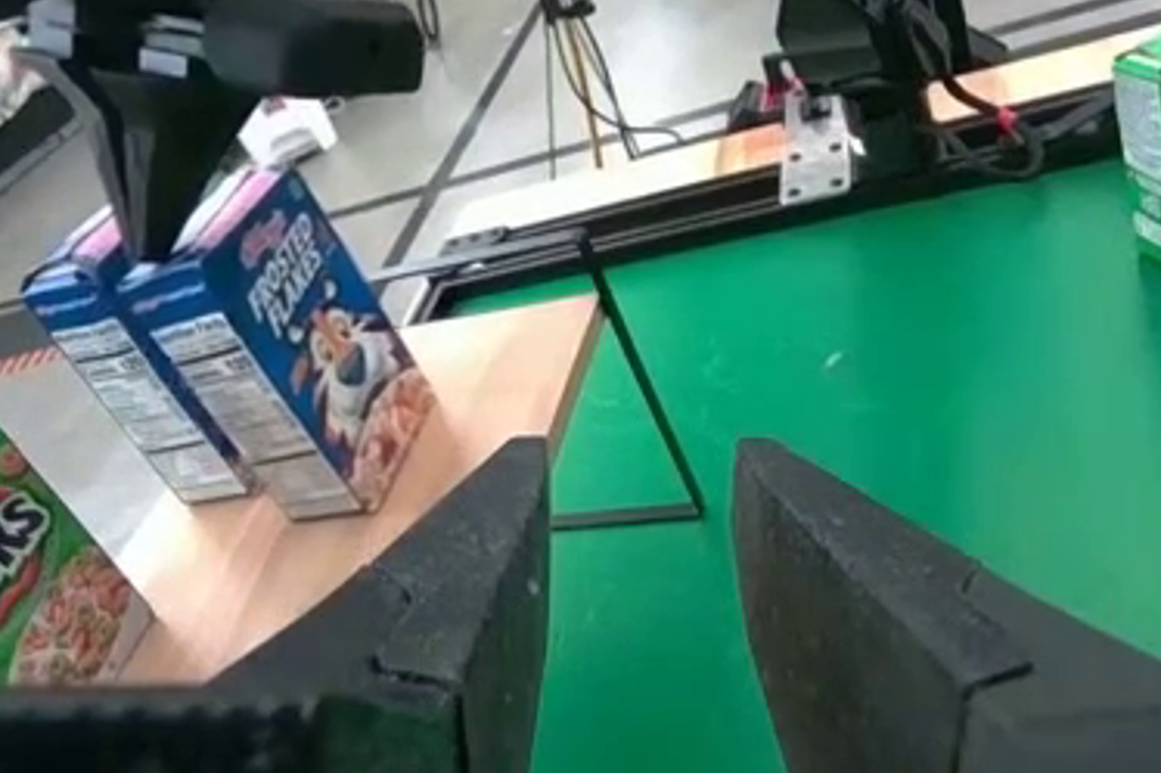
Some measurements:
Input: Give me the width of the blue cereal box at (256, 311), please. Roughly is fine.
Output: 0.08 metres.
Input: how long is the blue cereal box at (256, 311) actually, not in the image
Roughly is fine.
Output: 0.13 metres.
Input: Estimate the camera's range to the blue cereal box at (256, 311). Roughly is fine.
Output: 0.36 metres.
